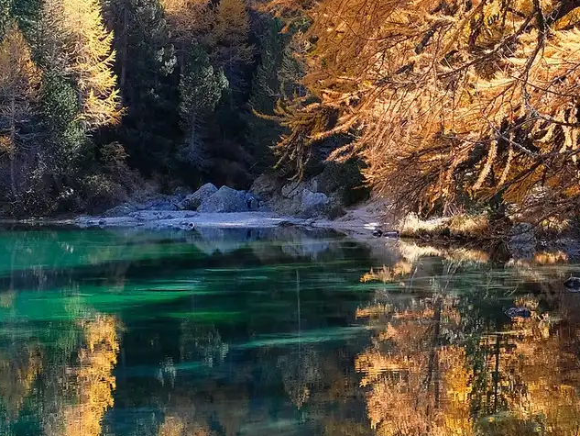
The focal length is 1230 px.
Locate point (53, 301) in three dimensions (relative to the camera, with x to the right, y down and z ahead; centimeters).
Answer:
(-365, 128, 2013)

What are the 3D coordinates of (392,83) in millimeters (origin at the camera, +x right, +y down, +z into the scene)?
(591, -771, 7040)

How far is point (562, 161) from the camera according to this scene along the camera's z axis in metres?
9.69

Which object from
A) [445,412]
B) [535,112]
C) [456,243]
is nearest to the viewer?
[535,112]

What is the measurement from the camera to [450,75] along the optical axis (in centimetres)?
660

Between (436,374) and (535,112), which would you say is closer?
(535,112)

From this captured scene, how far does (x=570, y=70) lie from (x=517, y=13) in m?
1.56

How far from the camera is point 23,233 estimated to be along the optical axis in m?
38.6

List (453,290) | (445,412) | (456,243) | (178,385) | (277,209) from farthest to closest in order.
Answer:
(277,209) > (456,243) > (453,290) > (178,385) > (445,412)

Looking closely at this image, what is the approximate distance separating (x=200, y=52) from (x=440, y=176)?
38.2 m

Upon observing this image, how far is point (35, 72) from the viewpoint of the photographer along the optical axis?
146ft

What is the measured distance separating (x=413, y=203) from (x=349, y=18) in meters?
2.16

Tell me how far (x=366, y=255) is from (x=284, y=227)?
39.4ft

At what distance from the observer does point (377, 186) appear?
10612 millimetres

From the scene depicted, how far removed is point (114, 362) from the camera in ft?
45.5

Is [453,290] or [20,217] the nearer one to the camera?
[453,290]

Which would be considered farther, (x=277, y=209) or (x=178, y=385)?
(x=277, y=209)

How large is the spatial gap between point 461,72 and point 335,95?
7.72ft

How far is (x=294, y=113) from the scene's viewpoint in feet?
32.6

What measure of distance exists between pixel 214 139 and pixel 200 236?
13.4 metres

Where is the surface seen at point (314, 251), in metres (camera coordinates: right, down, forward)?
(0.60, 0.75, 28.78)

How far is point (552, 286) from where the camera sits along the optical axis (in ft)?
61.5

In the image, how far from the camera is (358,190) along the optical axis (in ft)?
132
